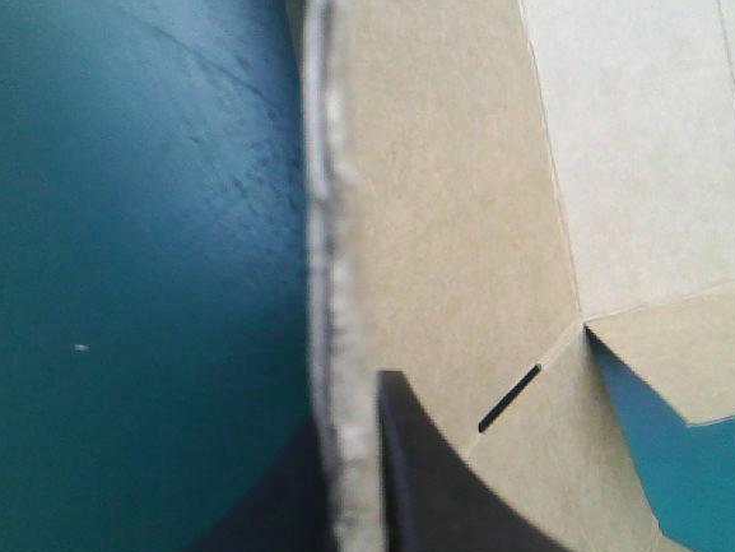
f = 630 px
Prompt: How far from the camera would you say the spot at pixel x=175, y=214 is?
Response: 11.4 inches

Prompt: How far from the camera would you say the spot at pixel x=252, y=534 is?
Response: 2.7 inches

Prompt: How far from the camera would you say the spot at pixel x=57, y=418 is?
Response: 11.2 inches

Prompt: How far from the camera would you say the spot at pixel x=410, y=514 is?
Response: 2.9 inches

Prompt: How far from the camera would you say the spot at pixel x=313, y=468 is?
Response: 3.3 inches

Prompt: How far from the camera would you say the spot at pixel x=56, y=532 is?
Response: 11.2 inches

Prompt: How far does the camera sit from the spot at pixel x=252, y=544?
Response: 2.6 inches

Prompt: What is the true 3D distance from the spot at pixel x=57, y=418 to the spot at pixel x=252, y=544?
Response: 10.0 inches

